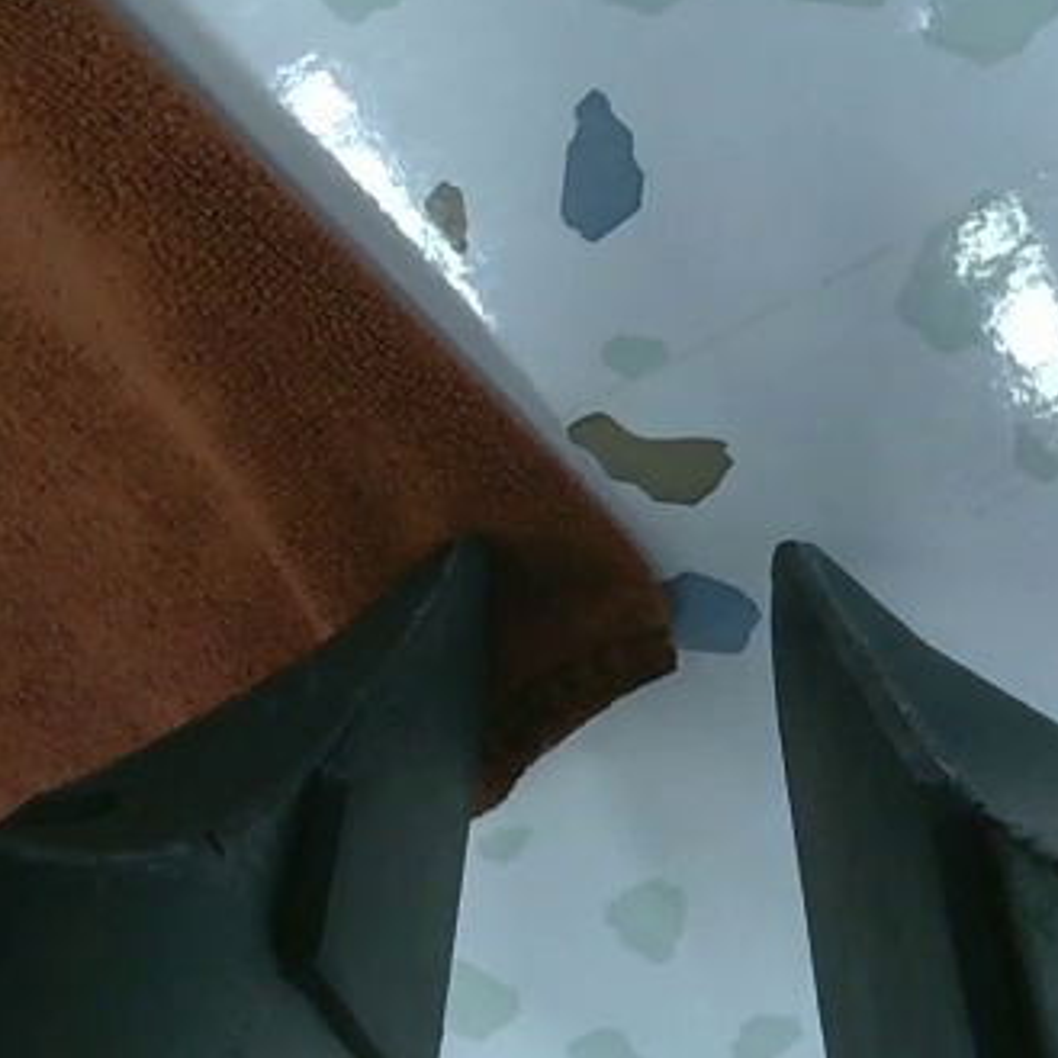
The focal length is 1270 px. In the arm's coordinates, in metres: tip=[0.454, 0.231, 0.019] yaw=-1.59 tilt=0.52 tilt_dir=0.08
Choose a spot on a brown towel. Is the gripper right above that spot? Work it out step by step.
Brown towel: pixel (8, 432)
Spot straight below the gripper: (627, 544)
Offset right in the picture ≈ -0.073 m
Offset up in the picture ≈ 0.015 m
Picture right, in the arm's axes = (cos(yaw), sin(yaw)) = (cos(-1.59), sin(-1.59)) = (-0.019, -1.000)
Picture up, in the arm's axes = (-sin(yaw), cos(yaw)) = (1.000, -0.019)
Move = offset right × picture right + offset up × picture up = -0.073 × (-0.019, -1.000) + 0.015 × (1.000, -0.019) = (0.016, 0.073) m
Goal = tip + move = (0.454, 0.231) + (0.016, 0.073) = (0.470, 0.304) m
Distance to move = √(0.016² + 0.073²) = 0.075 m
Lined up (within 0.02 m)? 0.075 ≥ 0.02, so no
